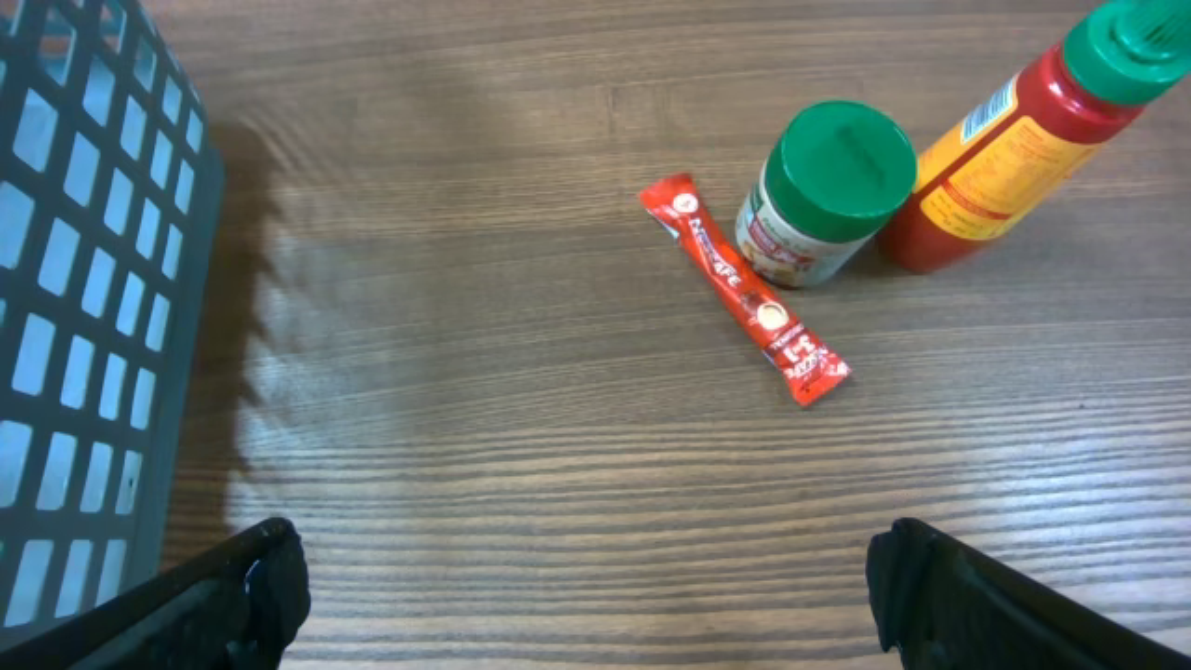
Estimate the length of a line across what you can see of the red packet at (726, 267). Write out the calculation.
True size ≈ 15.3 cm
Endpoints: (657, 185), (827, 389)
Size in the image = √((827 − 657)² + (389 − 185)²) = 266 px
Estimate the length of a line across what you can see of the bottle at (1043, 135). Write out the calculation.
True size ≈ 4.7 cm
Endpoints: (1004, 88), (1073, 170)
Size in the image = √((1073 − 1004)² + (170 − 88)²) = 107 px
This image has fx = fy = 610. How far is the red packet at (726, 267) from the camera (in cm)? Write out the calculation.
Depth = focal length × true size / size in the image = 610 × 15.3 / 266 = 35.1 cm
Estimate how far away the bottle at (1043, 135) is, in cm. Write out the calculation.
Depth = focal length × true size / size in the image = 610 × 4.7 / 107 = 26.8 cm
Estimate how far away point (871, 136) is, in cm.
28.5
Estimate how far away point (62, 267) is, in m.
0.215
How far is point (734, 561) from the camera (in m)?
0.304
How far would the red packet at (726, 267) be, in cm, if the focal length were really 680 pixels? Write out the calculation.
Depth = focal length × true size / size in the image = 680 × 15.3 / 266 = 39.1 cm
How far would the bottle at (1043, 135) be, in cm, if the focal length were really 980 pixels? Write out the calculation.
Depth = focal length × true size / size in the image = 980 × 4.7 / 107 = 43.0 cm
